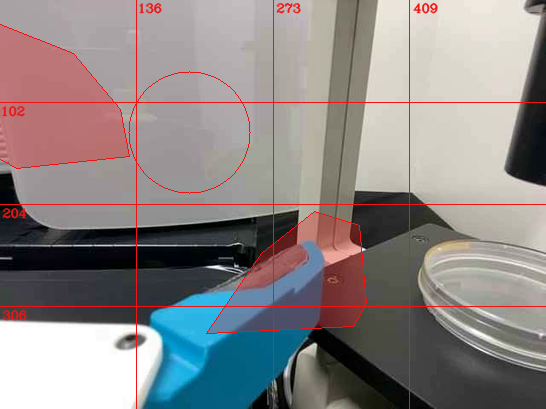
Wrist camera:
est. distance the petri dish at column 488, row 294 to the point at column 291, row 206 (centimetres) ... 20
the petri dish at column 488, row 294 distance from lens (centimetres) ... 22
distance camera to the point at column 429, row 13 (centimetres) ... 86
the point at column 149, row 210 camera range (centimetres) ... 34
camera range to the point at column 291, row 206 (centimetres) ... 38
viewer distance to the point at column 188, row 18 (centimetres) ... 30
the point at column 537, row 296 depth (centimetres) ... 21
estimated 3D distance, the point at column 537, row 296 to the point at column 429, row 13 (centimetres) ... 83
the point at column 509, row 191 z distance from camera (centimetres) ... 60
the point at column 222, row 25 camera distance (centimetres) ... 30
